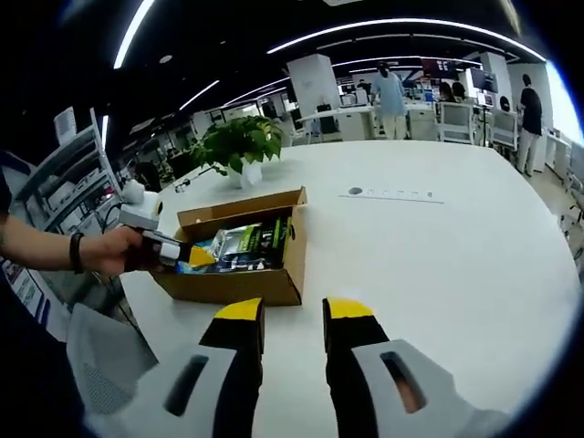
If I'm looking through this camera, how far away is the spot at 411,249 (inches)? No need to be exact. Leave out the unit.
12
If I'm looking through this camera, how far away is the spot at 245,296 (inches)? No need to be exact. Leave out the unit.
11
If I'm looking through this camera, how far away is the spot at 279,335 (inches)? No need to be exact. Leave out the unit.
9
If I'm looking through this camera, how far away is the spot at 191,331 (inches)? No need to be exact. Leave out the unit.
10
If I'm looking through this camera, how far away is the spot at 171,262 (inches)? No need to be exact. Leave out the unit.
10
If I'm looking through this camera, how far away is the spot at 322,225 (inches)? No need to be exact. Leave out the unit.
17
